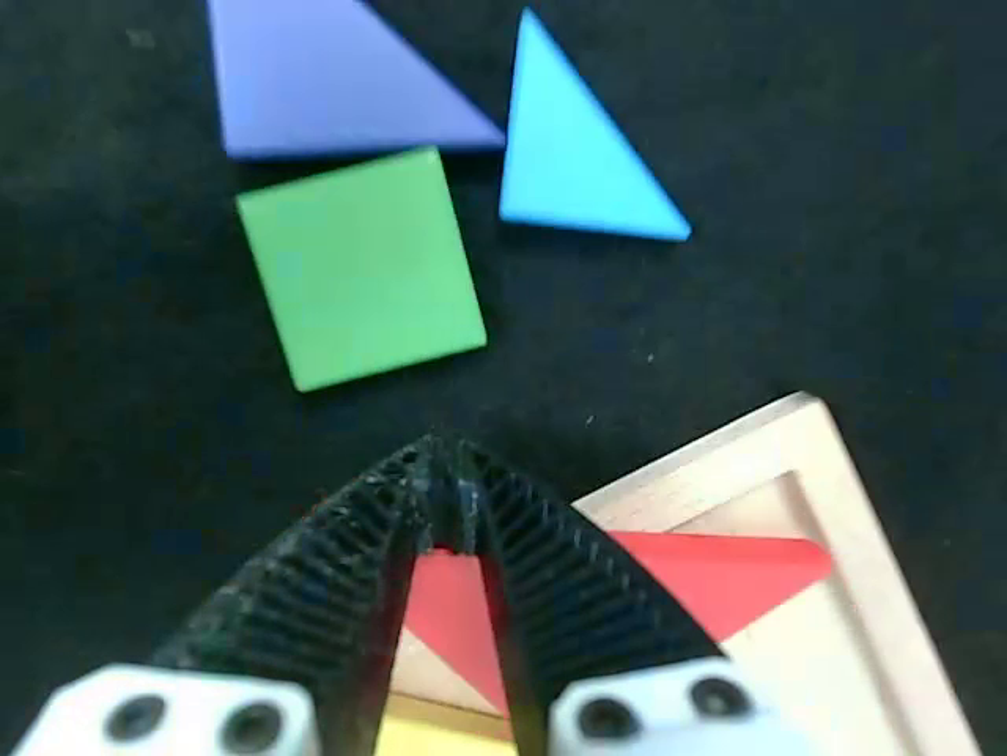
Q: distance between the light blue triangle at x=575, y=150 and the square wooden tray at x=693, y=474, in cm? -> Around 6.7 cm.
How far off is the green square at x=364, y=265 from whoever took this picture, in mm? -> That's 127 mm.
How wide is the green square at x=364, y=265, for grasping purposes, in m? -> Around 0.036 m across.
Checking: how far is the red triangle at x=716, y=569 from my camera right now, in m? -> Close to 0.138 m.
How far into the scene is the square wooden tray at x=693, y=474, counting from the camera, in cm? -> I'd say 14.2 cm.
